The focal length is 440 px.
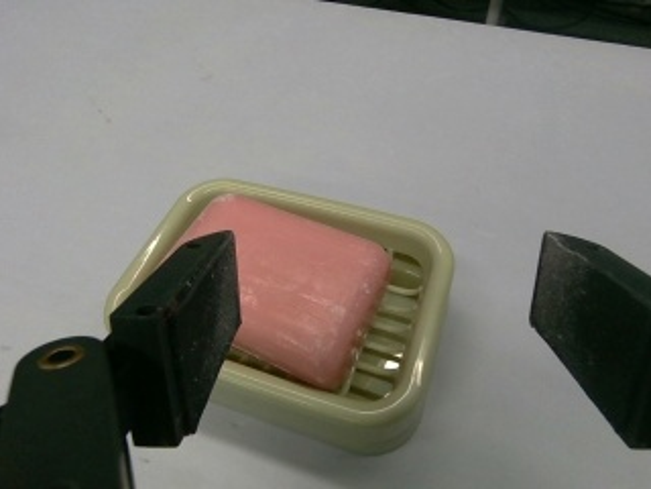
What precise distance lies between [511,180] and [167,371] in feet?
0.683

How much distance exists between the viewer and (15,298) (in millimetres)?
214

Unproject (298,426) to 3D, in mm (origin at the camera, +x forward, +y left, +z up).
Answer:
(159, 10, -65)

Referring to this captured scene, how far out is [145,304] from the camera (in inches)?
2.86

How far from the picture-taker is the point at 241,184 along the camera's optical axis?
7.87 inches

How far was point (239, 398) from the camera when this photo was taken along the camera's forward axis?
6.17 inches

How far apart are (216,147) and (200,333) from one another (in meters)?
0.201

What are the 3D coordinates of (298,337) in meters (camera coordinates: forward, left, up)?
(0.142, 0.009, -0.030)

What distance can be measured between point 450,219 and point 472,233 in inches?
0.53

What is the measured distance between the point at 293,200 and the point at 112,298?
80 millimetres

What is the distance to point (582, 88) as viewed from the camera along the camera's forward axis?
0.267 meters

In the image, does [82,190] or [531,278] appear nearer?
[531,278]

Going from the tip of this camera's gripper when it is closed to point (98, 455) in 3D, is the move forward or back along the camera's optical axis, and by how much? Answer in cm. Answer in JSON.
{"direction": "back", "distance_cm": 6.1}

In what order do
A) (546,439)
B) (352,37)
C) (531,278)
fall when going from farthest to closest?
(352,37) → (531,278) → (546,439)

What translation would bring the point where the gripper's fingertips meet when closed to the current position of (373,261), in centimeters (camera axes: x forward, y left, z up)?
(4.4, -0.2, 0.0)

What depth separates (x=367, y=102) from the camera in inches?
10.91

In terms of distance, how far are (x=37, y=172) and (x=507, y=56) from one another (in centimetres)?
30.5

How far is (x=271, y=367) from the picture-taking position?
0.498ft

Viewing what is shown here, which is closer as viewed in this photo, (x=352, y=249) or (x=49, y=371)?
(x=49, y=371)

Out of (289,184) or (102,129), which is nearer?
(289,184)

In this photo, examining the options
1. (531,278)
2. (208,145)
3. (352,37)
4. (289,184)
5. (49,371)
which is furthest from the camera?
(352,37)

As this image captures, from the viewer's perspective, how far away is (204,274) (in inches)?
3.34

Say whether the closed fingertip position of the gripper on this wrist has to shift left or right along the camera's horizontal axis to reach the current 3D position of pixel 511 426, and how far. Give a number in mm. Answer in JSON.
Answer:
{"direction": "right", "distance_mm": 54}

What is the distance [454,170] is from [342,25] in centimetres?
16.7

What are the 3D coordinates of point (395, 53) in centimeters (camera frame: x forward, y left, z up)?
(30.5, -4.9, 13.2)

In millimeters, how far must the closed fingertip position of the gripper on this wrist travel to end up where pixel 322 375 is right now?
49

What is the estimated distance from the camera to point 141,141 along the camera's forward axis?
0.898 ft
